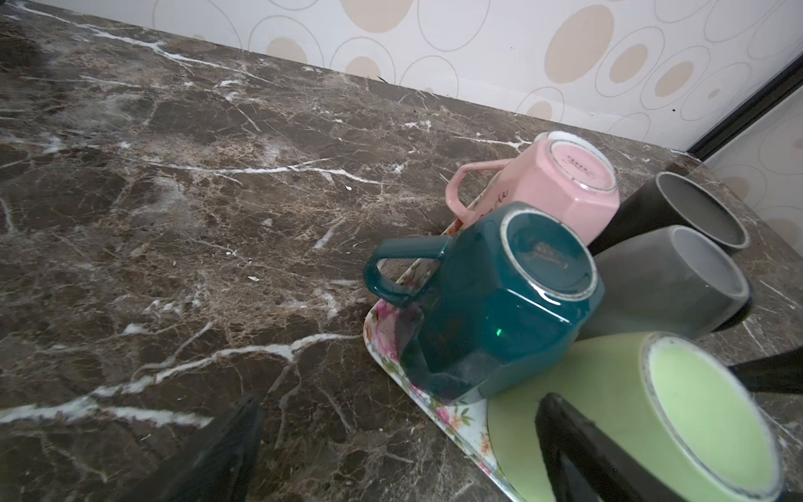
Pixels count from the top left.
Operator: Select up or down. In the frame, which way is the pink mug at [561, 176] from the teal mug at [489, 323]?
(1) down
(2) up
Robot: (2)
Operator: Looking across the image horizontally, which side of the gripper fingers is the pink mug at [561, 176] on?
(1) right
(2) left
Robot: (1)
Operator: Select left or right: where is the teal mug at [489, 323] relative to the gripper in the picture?
(1) right
(2) left
Robot: (1)
